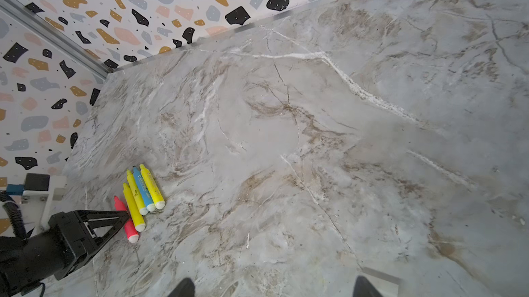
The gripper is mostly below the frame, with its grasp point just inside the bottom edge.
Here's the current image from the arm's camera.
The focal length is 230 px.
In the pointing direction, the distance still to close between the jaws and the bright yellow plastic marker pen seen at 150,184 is 29.1 centimeters.
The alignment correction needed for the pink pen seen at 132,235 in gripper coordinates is 23.6 centimeters to the left and 19.6 centimeters down.
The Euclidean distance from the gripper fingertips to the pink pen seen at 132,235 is 38.6 centimeters.
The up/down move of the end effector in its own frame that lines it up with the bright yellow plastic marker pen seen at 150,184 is 13.7 centimeters down.
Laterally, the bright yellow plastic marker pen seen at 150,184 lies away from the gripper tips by 21.8 centimeters to the left.
